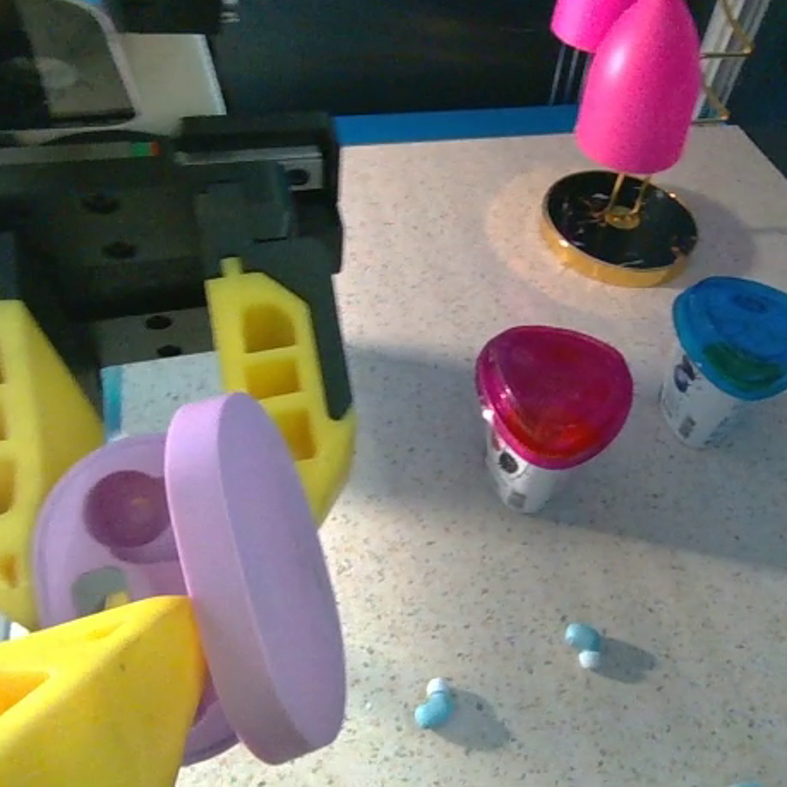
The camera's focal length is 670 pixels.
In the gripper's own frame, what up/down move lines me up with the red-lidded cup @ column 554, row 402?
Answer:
Down: 0.112 m.
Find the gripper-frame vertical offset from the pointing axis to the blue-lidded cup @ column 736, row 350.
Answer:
Down: 0.104 m.
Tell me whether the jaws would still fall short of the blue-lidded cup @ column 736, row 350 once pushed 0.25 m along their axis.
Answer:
Yes.
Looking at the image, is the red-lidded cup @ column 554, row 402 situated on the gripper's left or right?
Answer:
Right.
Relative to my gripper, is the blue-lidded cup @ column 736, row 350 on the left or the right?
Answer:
Right.
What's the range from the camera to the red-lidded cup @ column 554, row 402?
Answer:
0.393 m.
